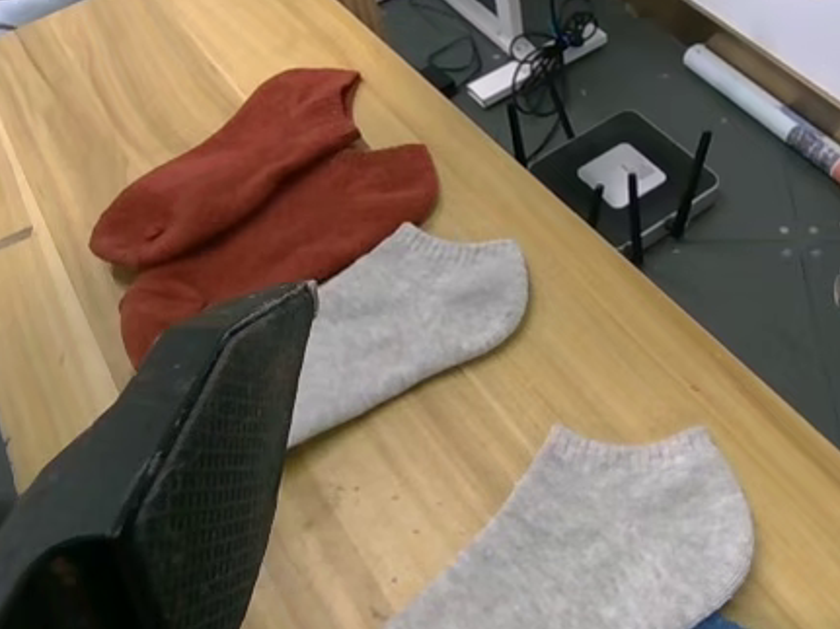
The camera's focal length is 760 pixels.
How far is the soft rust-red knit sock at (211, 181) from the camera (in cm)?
45.0
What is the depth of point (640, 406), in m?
0.33
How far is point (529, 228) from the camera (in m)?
0.40
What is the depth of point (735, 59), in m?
1.33
